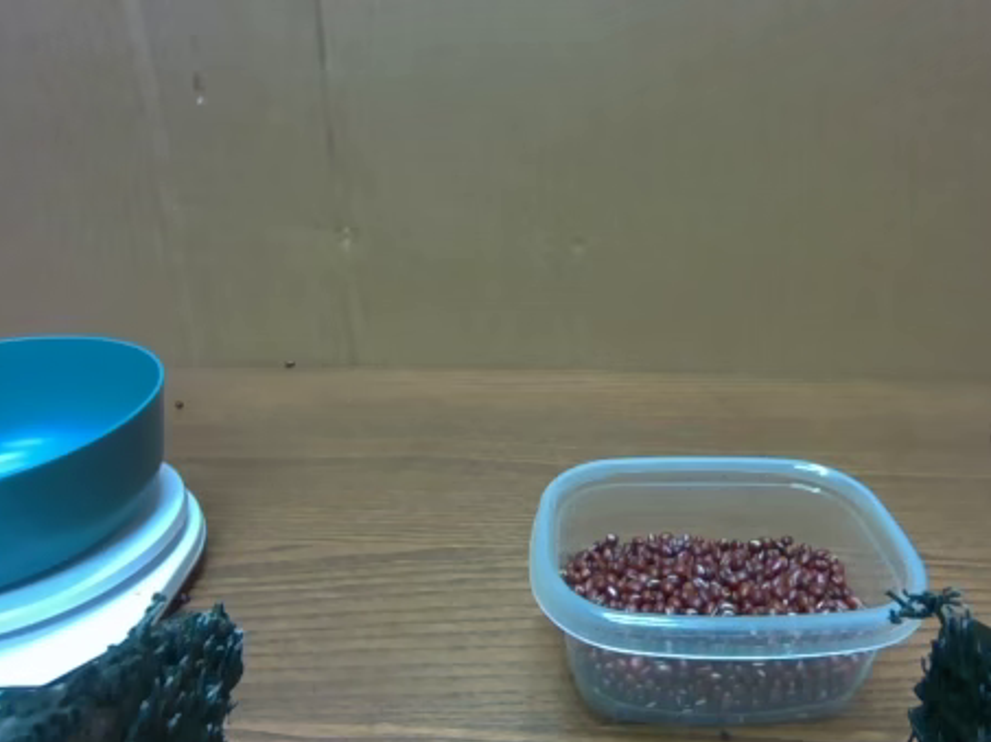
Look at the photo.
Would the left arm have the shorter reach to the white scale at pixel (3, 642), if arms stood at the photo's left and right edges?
yes
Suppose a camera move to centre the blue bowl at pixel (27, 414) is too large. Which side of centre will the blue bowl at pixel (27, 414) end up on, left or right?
right
